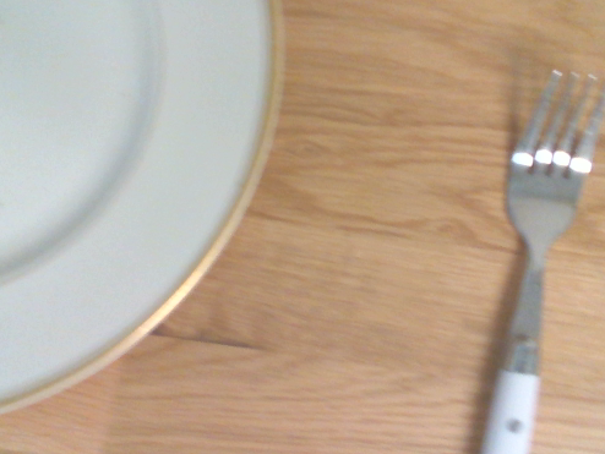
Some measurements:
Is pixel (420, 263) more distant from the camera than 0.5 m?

no

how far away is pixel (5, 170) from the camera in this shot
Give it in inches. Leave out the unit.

11.3

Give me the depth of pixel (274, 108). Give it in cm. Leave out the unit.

28.1

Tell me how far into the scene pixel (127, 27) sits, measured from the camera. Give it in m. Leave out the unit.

0.285

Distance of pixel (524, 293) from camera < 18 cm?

no

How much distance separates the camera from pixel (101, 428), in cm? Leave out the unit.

29.0

